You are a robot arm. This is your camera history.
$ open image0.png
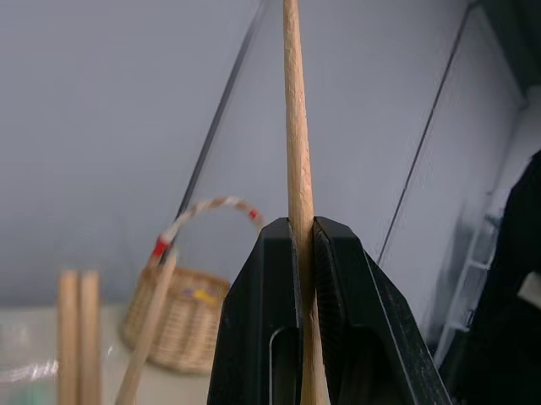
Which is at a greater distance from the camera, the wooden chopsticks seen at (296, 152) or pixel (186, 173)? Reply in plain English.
From the camera's viewpoint, the farther of the wooden chopsticks seen at (296, 152) and pixel (186, 173) is pixel (186, 173).
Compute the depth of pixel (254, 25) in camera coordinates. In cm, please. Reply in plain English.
Measured from the camera, pixel (254, 25) is 83.8 cm away.
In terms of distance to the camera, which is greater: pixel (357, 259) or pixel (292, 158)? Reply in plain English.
Of pixel (357, 259) and pixel (292, 158), the one sitting further away is pixel (292, 158).
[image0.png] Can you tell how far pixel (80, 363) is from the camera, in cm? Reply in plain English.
The picture puts pixel (80, 363) at a depth of 13.6 cm.
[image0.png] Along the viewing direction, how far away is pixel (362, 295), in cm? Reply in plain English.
The camera is separated from pixel (362, 295) by 6.3 cm.
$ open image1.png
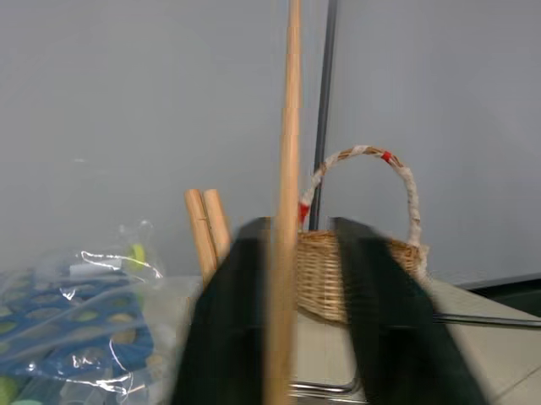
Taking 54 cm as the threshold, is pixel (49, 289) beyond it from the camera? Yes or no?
no
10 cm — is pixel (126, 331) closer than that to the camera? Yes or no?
no
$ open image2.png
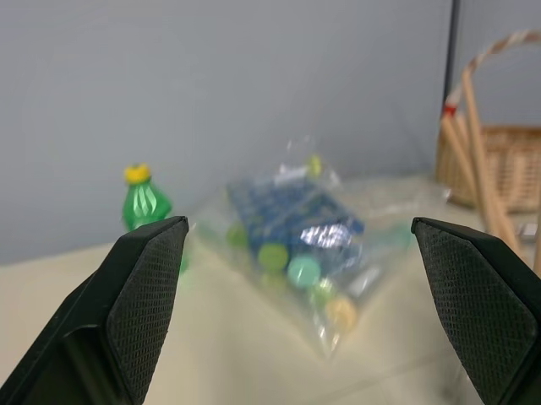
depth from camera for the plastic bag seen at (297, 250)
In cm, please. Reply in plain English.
The camera sees the plastic bag seen at (297, 250) at a depth of 35.8 cm.
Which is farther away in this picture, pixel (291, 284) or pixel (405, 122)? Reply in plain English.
From the camera's viewpoint, the farther of pixel (291, 284) and pixel (405, 122) is pixel (405, 122).
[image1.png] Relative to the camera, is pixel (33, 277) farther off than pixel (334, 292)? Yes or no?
no
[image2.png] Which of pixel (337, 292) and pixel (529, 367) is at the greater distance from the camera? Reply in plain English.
Measured from the camera, the farther of pixel (337, 292) and pixel (529, 367) is pixel (337, 292).
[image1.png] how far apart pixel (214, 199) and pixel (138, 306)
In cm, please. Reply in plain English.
Going straight from pixel (214, 199) to pixel (138, 306) covers 24.5 cm.
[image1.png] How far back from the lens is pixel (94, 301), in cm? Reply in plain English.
Pixel (94, 301) is at a depth of 31.5 cm.
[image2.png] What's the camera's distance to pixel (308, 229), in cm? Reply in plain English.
Pixel (308, 229) lies at roughly 36.7 cm from the camera.
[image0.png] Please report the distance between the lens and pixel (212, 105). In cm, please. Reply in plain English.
The camera sees pixel (212, 105) at a depth of 82.2 cm.
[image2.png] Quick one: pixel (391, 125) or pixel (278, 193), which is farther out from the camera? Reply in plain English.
Seen from the camera, of pixel (278, 193) and pixel (391, 125) the further one is pixel (391, 125).
